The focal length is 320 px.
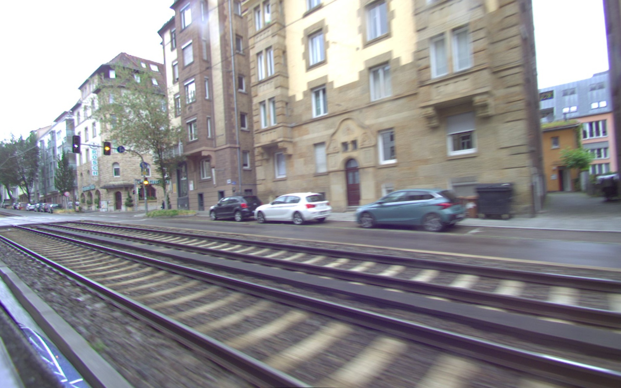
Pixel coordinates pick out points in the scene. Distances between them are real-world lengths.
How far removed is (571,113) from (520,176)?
48029 millimetres

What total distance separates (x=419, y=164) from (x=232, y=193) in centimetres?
1546

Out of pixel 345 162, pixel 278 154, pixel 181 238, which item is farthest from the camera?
pixel 278 154

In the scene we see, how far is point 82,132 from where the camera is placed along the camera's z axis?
5230 cm

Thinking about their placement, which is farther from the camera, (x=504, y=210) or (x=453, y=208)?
(x=504, y=210)

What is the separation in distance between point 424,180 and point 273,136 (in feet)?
33.5

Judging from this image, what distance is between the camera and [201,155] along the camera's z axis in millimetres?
26822

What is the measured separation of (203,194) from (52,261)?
18472 millimetres

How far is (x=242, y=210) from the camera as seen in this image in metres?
17.8

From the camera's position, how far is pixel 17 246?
617 inches

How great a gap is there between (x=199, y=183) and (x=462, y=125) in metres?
22.3

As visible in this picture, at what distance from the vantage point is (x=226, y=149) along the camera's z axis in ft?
86.3

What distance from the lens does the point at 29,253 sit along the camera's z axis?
13.0 meters

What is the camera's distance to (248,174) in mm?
27577

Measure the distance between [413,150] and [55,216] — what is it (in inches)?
2126

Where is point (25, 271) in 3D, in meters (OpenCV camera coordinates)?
(-7.69, 2.08, 8.85)

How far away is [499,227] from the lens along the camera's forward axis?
38.5 feet

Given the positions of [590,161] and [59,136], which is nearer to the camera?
[590,161]

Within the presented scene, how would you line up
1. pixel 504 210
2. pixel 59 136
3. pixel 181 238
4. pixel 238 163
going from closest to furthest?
pixel 504 210
pixel 181 238
pixel 238 163
pixel 59 136

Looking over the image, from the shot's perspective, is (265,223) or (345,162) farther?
(345,162)

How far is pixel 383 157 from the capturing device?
17.4 meters

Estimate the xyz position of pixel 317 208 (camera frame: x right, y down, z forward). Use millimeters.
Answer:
(531, 676, 14606)

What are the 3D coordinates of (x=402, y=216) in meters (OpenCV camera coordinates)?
(3.44, 0.82, 11.48)
